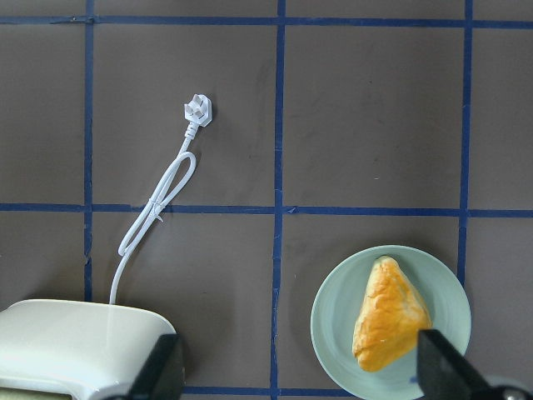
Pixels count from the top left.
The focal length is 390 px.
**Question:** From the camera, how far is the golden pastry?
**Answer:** ~45 centimeters

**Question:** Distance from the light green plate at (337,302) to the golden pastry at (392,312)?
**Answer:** ~7 centimeters

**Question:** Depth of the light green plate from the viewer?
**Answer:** ~50 centimeters

